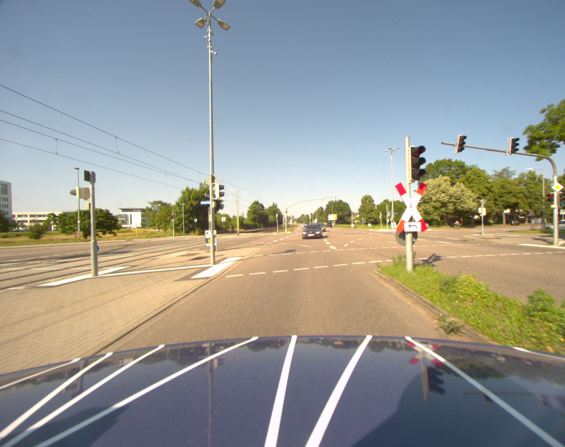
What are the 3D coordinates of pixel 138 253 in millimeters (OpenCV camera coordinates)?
(-9908, 2057, 15852)

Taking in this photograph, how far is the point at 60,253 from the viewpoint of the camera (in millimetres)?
16583

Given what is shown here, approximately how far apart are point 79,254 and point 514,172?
317 feet

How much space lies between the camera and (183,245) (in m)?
20.4

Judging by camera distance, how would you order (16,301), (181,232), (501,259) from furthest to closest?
(181,232) → (501,259) → (16,301)

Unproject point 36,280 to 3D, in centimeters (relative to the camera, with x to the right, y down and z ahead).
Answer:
(-875, 202, 841)

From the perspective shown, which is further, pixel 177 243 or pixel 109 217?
pixel 109 217

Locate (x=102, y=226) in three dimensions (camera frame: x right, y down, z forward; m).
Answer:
(-32.75, 0.50, 42.47)

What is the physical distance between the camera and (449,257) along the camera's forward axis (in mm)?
9262

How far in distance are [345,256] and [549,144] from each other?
27.0 meters

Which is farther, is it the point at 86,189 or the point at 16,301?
the point at 86,189

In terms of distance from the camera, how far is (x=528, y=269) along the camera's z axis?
6.66 m

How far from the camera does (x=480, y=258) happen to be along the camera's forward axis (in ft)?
29.0

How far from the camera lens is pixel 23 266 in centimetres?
1163

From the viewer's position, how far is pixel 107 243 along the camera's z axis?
2649 centimetres

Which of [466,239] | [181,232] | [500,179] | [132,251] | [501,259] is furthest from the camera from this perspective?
[500,179]

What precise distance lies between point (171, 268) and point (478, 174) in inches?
2623

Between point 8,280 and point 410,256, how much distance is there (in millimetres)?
15753

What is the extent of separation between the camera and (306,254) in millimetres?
11226

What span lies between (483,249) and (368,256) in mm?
7451

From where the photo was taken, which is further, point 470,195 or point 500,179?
point 500,179

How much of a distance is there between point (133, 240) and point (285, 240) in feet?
66.1

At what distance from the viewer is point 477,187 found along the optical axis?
48.6 meters
